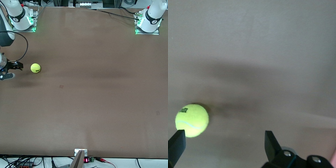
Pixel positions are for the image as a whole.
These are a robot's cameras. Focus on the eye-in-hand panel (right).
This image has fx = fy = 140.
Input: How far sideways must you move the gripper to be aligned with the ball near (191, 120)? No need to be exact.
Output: 3 inches left
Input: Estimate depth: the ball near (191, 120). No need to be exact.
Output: about 10 inches
